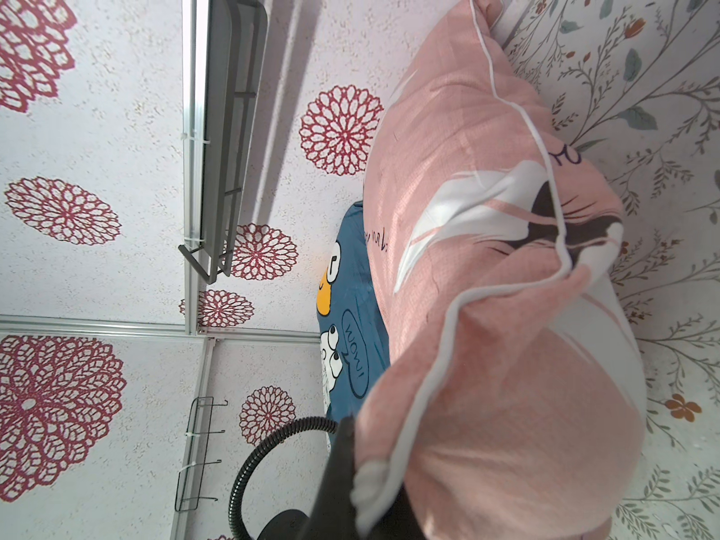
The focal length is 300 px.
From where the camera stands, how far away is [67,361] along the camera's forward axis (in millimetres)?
837

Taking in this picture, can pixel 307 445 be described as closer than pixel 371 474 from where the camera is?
No

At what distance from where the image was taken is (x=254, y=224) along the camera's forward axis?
2.324ft

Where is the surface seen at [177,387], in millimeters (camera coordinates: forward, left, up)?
(900, 541, -322)

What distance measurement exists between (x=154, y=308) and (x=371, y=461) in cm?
101.7

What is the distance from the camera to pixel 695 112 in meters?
0.243

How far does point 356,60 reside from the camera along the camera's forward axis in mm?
475

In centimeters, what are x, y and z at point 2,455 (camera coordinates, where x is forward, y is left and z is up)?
(69.7, 81.2, -39.3)

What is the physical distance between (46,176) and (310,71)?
0.502 metres

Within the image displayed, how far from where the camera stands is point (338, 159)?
609 mm

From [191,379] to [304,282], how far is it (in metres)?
0.442

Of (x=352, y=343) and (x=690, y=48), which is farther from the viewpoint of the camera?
(x=352, y=343)

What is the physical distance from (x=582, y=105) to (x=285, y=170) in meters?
0.488

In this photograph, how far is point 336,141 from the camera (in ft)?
1.900

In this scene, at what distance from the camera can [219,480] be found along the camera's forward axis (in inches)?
31.95

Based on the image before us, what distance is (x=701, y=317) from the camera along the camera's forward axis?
0.229 m
